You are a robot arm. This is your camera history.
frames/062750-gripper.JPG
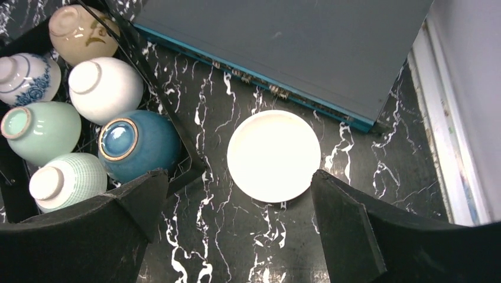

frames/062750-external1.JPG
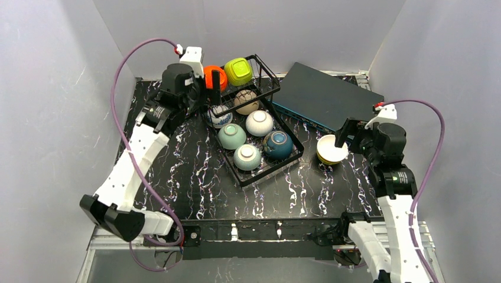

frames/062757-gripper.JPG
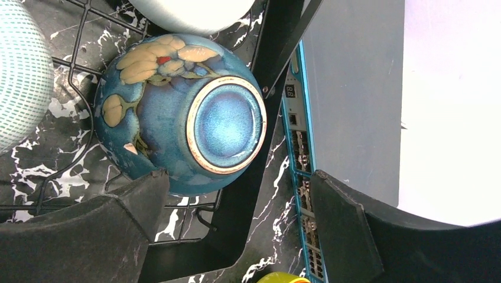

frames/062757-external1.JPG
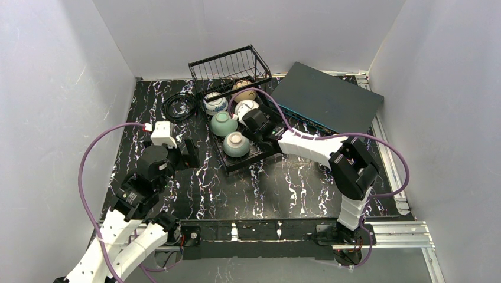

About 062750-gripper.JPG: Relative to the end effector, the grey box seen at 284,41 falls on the right.
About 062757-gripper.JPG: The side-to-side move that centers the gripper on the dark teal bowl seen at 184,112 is 2.8cm to the left.
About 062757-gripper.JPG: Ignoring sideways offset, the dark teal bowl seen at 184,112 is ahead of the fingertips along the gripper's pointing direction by 2.0cm.
